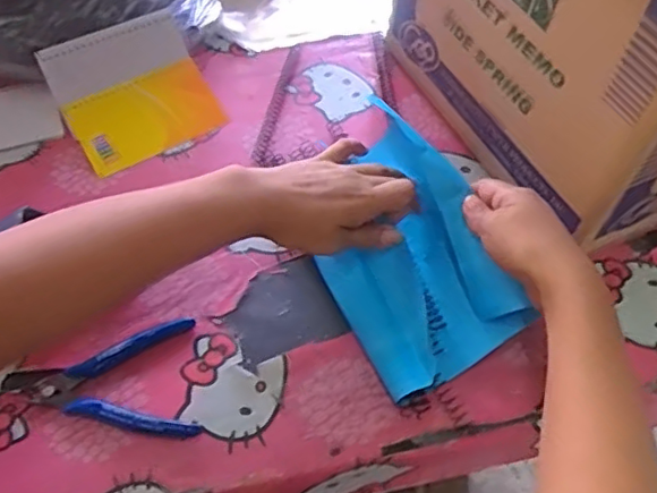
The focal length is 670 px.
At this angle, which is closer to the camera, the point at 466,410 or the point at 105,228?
the point at 105,228

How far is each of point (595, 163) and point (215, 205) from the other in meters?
0.263

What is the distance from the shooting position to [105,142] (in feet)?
1.946

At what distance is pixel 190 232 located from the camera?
418mm

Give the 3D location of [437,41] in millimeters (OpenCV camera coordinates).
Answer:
(98, -184, 595)

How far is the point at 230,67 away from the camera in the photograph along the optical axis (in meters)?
0.657

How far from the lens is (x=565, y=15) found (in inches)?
17.68

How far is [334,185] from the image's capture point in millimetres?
470

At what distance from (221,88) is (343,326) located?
0.277 meters

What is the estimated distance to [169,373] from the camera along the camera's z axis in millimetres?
480

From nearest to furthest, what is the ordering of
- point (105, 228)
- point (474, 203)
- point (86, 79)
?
point (105, 228), point (474, 203), point (86, 79)

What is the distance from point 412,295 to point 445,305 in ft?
0.167

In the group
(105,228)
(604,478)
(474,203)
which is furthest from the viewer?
(474,203)

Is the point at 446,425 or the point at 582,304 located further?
the point at 446,425

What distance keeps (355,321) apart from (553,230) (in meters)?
0.154

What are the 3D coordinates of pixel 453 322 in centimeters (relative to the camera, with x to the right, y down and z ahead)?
(9.4, 5.7, 50.8)

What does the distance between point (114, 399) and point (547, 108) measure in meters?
0.376

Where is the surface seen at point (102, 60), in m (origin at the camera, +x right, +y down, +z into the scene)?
(-0.210, -0.172, 0.606)

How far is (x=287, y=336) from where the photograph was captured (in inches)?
19.49

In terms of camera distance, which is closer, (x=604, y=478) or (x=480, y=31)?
(x=604, y=478)

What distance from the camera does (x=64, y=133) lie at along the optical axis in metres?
0.597

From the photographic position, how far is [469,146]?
609 millimetres

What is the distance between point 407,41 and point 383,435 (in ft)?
1.223
